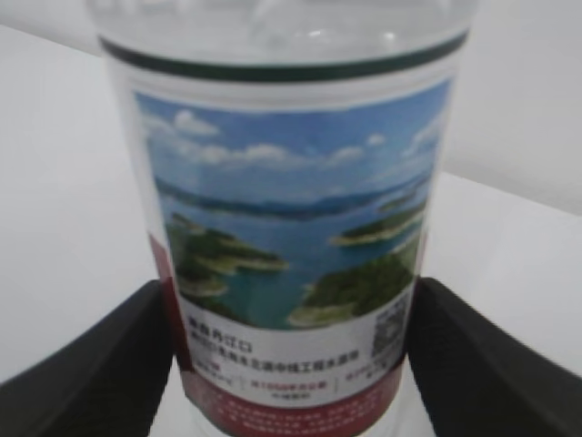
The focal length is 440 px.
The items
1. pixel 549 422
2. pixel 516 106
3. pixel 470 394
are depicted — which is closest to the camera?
pixel 549 422

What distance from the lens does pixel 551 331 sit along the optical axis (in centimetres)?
17.6

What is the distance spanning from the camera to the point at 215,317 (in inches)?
3.28

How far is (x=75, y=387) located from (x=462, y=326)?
6.9cm

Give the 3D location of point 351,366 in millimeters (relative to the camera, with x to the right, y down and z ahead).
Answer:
(12, 33, 91)

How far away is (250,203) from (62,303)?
160 millimetres

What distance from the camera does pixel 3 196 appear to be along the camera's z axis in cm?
25.7

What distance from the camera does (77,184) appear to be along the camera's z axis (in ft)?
0.87

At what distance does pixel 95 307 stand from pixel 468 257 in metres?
0.17

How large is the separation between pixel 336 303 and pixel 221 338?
0.02m

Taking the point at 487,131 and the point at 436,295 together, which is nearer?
the point at 436,295

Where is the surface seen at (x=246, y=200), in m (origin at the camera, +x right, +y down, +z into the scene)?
(-0.007, 0.000, 0.065)

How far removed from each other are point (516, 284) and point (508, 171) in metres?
0.11

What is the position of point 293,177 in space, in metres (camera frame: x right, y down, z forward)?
(0.000, -0.004, 0.065)

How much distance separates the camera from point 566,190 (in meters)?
0.27

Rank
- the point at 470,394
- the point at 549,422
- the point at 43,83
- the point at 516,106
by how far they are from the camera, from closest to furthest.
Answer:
the point at 549,422, the point at 470,394, the point at 516,106, the point at 43,83

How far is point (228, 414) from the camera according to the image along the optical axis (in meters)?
0.10

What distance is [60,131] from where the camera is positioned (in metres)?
0.32

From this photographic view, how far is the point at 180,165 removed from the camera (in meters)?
0.07

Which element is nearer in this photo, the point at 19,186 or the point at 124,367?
the point at 124,367

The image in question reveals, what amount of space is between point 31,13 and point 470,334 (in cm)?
61.8

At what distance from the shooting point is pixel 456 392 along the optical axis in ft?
0.29

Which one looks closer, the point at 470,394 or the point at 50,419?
the point at 50,419
